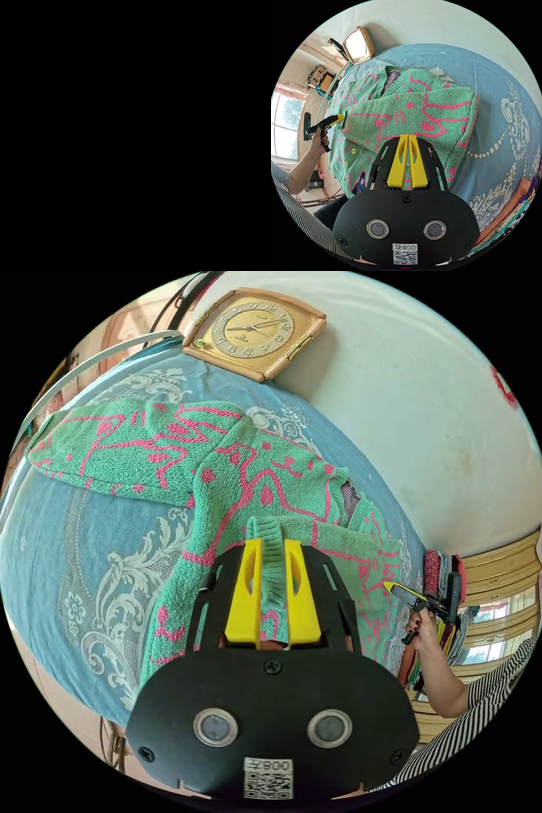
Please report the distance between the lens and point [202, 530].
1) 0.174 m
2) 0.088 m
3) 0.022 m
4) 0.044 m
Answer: 1)
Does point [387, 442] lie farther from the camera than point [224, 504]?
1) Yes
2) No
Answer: 1)
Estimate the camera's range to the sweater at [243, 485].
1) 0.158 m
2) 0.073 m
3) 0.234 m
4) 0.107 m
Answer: 3)
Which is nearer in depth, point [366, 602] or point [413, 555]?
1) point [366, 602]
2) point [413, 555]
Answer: 1)
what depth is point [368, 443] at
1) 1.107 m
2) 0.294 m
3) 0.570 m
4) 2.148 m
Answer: 3)
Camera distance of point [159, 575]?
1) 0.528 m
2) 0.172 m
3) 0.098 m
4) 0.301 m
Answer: 2)
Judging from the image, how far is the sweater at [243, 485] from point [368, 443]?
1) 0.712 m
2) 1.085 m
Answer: 1)
